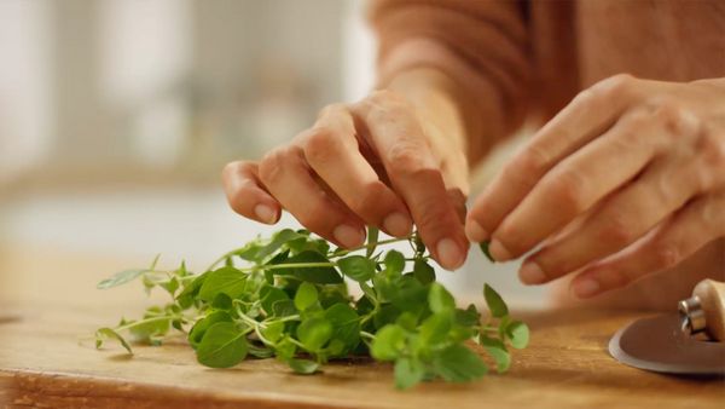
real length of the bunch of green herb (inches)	5.9
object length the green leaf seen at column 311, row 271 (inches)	0.9
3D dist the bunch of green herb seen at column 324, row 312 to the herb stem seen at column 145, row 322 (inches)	3.7
